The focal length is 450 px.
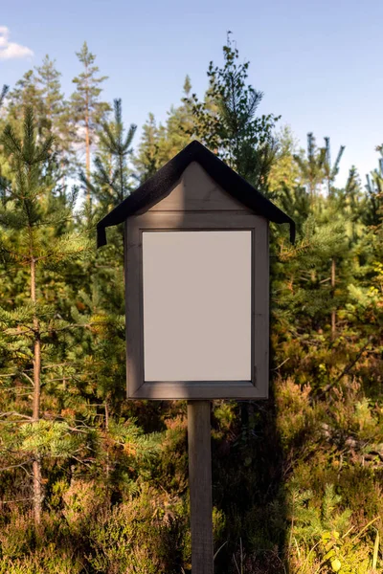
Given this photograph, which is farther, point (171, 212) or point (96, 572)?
point (96, 572)

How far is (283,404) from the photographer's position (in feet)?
20.4

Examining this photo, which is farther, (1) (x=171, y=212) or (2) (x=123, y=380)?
(2) (x=123, y=380)

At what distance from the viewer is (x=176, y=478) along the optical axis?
498cm

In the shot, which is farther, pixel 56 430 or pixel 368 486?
pixel 368 486

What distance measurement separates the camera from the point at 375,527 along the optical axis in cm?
403

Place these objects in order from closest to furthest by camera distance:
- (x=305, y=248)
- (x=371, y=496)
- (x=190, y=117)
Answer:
(x=371, y=496), (x=305, y=248), (x=190, y=117)

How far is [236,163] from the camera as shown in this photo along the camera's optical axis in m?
5.59

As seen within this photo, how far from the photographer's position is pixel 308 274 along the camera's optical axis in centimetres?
848

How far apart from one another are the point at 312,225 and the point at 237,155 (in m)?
1.34

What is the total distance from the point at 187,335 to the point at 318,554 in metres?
2.87

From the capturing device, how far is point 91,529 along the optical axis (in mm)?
3803

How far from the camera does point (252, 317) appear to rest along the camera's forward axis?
205cm

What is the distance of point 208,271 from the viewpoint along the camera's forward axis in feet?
6.73

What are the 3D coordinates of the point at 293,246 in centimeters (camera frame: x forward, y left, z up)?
(493, -112, 45)

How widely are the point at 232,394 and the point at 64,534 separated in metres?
2.69

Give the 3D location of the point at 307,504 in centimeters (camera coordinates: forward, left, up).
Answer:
(439, -114, -214)

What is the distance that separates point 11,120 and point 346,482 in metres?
21.2

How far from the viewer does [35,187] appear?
3.79 metres

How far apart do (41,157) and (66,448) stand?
2.42 meters

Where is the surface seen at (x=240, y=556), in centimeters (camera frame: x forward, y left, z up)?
(342, -38, -206)

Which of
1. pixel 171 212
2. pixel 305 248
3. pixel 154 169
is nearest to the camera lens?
pixel 171 212

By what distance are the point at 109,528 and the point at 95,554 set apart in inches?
14.8
